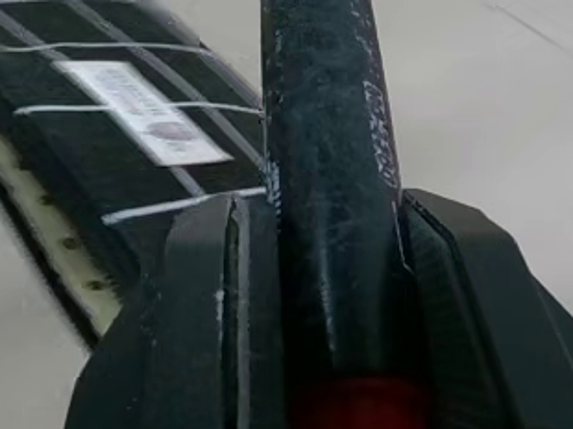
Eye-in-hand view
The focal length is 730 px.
<question>Depth estimate for the spot at column 435, row 354, please. [mm] Leave out the unit.</question>
<answer>73</answer>
<question>distance camera the spot at column 335, row 376
[mm] Leave out the unit.</question>
<answer>73</answer>
<question>Has the spot at column 352, row 202 got more than 200 mm of space between it and the camera? (Y/N)</question>
<answer>N</answer>
<question>Can you tell me whether the spot at column 568, row 28 or the spot at column 100, row 391 is closer to the camera?</question>
<answer>spot at column 100, row 391</answer>
<question>If I'm looking through this camera, how far away is the spot at column 365, row 237, in mm? Leave out the unit.</question>
<answer>82</answer>
